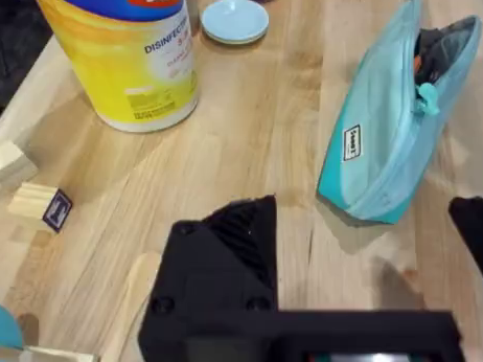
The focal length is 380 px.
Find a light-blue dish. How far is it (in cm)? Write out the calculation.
Pixel: (235, 18)
Endpoints: (202, 20), (268, 20)
Size in the image = 268 − 202 = 66 px
Actual size ≈ 7.7 cm
Distance = focal length × actual size / size in the image = 380 × 7.7 / 66 = 44.3 cm
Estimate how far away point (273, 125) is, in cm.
38.9
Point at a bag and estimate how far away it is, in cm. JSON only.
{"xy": [398, 105], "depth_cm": 28.9}
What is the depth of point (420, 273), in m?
0.316
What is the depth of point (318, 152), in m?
0.374
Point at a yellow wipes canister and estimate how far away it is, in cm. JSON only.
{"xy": [131, 57], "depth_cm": 29.5}
